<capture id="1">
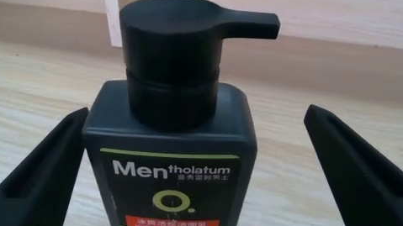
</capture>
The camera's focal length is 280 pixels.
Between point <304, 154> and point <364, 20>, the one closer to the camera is point <304, 154>.
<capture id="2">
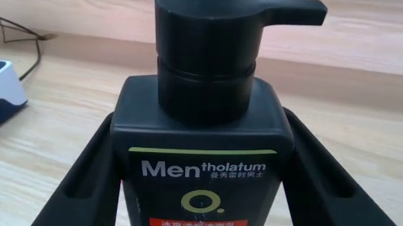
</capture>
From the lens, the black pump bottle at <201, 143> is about 8.8 cm away.
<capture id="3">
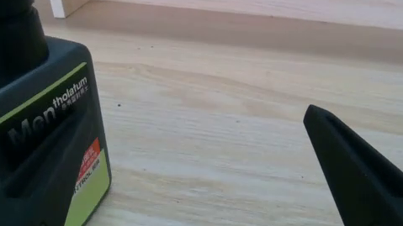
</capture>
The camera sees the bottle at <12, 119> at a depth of 8.9 cm.
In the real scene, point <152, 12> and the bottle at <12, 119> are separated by 36.9 cm, point to point.
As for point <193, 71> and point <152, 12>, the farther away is point <152, 12>.
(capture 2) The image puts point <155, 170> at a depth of 9.3 cm.
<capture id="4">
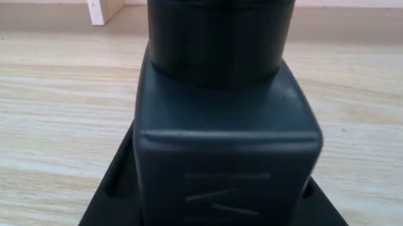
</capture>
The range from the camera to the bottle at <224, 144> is 5.5 cm.
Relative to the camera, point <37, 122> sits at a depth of 20.8 cm.
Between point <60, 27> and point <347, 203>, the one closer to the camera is point <347, 203>.
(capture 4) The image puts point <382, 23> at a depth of 35.3 cm.
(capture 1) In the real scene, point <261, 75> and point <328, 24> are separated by 13.9 cm, point to point.
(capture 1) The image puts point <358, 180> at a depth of 8.9 cm.
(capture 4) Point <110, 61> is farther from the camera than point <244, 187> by 22.5 cm.
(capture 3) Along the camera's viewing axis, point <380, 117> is 26.6 cm out.
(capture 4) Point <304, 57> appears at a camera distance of 29.2 cm.
